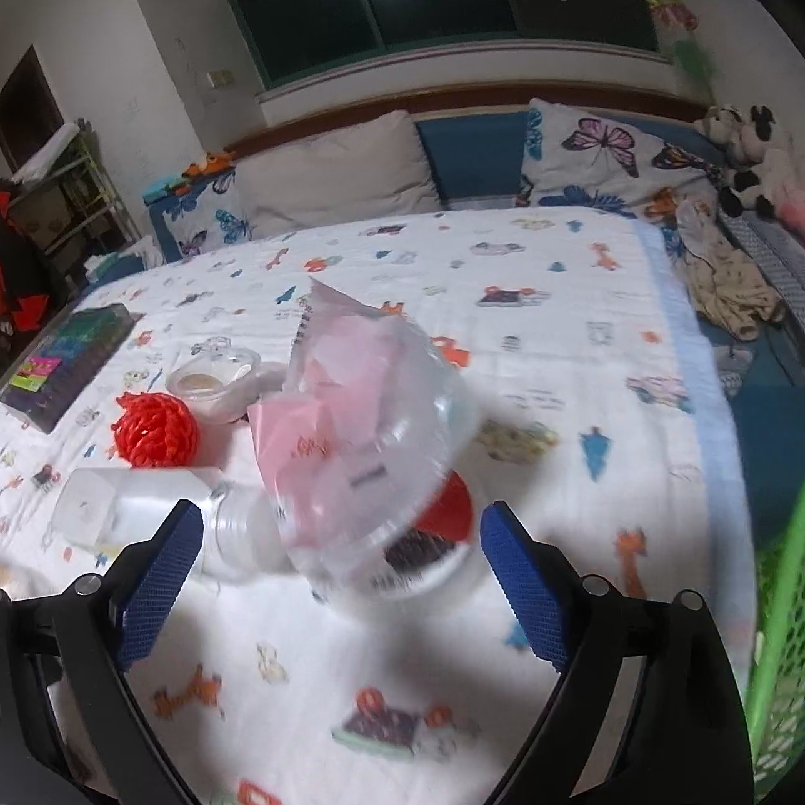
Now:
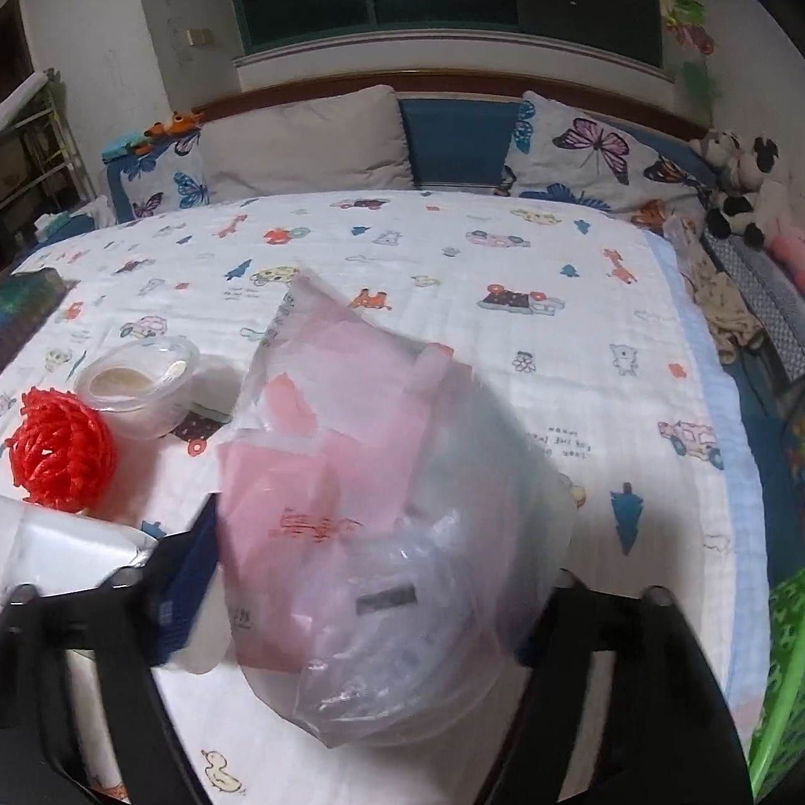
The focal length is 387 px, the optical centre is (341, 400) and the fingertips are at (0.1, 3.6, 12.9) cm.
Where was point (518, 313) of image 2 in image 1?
[509, 307]
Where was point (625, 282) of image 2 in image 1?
[609, 269]
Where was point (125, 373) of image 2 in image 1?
[202, 377]
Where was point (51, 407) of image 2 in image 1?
[149, 399]
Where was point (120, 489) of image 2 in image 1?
[203, 459]
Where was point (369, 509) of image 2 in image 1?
[356, 431]
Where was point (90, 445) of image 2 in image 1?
[180, 425]
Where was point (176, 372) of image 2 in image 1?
[243, 373]
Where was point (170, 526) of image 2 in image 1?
[244, 482]
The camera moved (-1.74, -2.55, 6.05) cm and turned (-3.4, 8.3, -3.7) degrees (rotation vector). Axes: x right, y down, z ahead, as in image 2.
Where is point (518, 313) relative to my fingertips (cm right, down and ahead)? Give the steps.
Match in image 1: (509, 307)
Lens distortion: large, but it mostly cancels out here
With the camera's turn undone = (509, 307) rotated by (3.4, -8.3, 3.7) degrees = (454, 297)
Shift in x = 454 - 518 = -64 px
Pixels from centre = 454 - 341 = 113 px
Depth = (focal length * move right - pixels from centre * move ahead) / shift = (387 * (-1.74) - 113 * 6.05) / (-64) = (-673.38 - 683.65) / (-64) = -1357.03 / (-64) = 21.2 cm
Right of the camera ~ 10.7 cm
Down from the camera ~ -5.3 cm
Offset = (right, down, depth) - fingertips = (10.7, -5.3, 21.2) - (0.1, 3.6, 12.9) = (10.6, -8.9, 8.3) cm
Is that point where the fingertips would close? no
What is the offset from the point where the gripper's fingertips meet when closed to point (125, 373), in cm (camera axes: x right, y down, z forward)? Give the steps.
Match in image 1: (202, 377)
Lens distortion: large, but it mostly cancels out here
With the camera's turn undone = (202, 377) rotated by (3.4, -8.3, 3.7) degrees = (136, 340)
Shift in y = 340 - 373 = -33 px
Pixels from centre = 340 - 400 = -60 px
Depth = (focal length * move down - pixels from centre * move ahead) / shift = (387 * (-2.55) - (-60) * 6.05) / (-33) = (-986.85 - (-363)) / (-33) = -623.85 / (-33) = 18.9 cm
Right of the camera ~ -11.9 cm
Down from the camera ~ -1.5 cm
Offset = (right, down, depth) - fingertips = (-11.9, -1.5, 18.9) - (0.1, 3.6, 12.9) = (-12.0, -5.1, 6.0) cm
Is that point where the fingertips would close? no
